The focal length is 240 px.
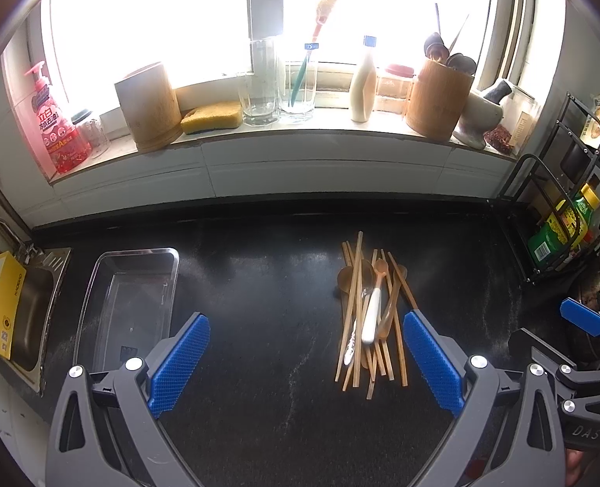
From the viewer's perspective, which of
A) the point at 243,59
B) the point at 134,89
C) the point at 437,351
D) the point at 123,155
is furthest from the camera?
the point at 123,155

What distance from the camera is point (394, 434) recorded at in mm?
239

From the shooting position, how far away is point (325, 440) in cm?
24.2

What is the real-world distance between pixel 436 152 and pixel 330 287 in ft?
1.044

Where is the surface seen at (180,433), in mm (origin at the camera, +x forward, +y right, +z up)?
(232, -176, -275)

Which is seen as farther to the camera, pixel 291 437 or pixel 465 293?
pixel 465 293

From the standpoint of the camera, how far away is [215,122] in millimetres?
334

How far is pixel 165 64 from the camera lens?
0.817 ft

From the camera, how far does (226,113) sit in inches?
12.94

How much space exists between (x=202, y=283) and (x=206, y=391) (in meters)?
0.182

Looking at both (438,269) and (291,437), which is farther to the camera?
(438,269)

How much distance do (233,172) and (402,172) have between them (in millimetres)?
314

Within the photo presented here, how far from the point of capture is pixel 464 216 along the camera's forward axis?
0.484 m

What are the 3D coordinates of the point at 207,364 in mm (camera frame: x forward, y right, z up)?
(303, -137, -178)

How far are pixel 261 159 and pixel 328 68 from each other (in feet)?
0.724

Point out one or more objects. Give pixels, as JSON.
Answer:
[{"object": "clear tray", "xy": [127, 304]}, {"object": "sink", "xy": [28, 320]}]

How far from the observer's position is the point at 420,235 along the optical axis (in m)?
0.446

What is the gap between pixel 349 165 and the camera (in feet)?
1.325
